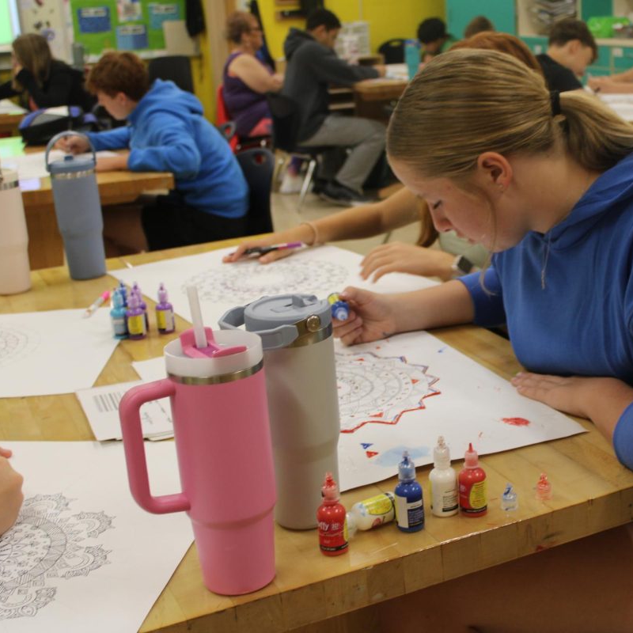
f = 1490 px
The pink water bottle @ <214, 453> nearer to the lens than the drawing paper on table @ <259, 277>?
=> yes
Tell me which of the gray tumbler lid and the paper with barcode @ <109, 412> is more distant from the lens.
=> paper with barcode
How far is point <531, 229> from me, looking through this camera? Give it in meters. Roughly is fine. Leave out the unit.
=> 1.9
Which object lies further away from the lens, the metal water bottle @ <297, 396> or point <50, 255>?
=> point <50, 255>
